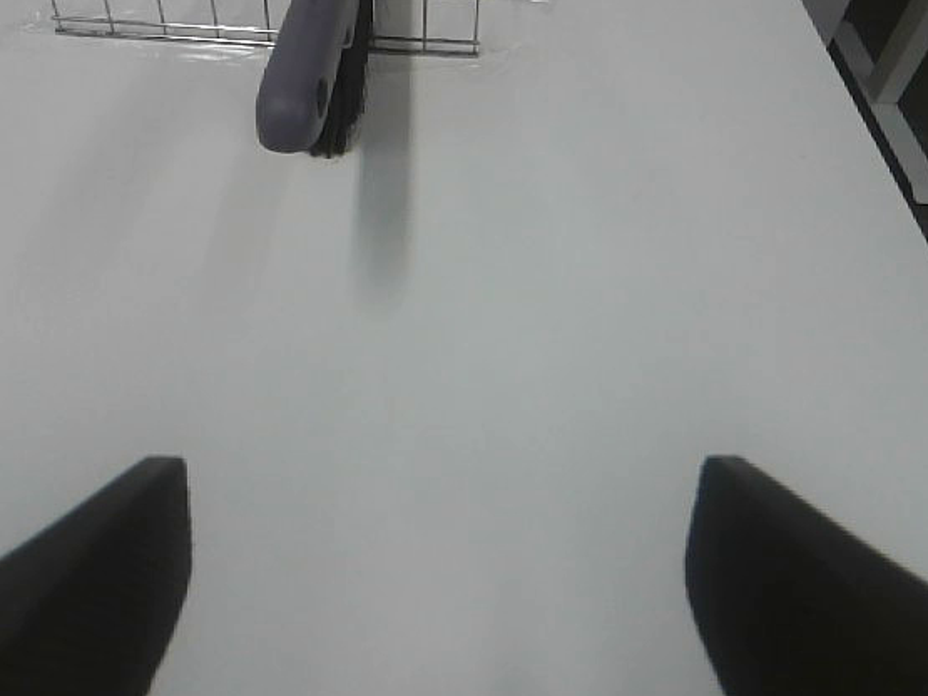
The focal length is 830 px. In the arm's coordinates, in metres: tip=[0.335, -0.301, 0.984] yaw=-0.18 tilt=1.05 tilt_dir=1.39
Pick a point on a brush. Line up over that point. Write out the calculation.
Brush: at (315, 46)
Where the gripper would land: below the picture
Offset right in the picture ≈ -0.049 m
Offset up in the picture ≈ 0.258 m
Picture right, in the arm's axes = (cos(yaw), sin(yaw)) = (cos(-0.18), sin(-0.18)) = (0.984, -0.179)
Picture up, in the arm's axes = (-sin(yaw), cos(yaw)) = (0.179, 0.984)
Move = offset right · picture right + offset up · picture up = -0.049 · (0.984, -0.179) + 0.258 · (0.179, 0.984) = (-0.002, 0.263) m
New position = tip + move = (0.335, -0.301) + (-0.002, 0.263) = (0.333, -0.038) m
Length of the move = √((-0.002)² + 0.263²) = 0.263 m
Lined up before the move (within 0.02 m)? 0.263 ≥ 0.02, so no
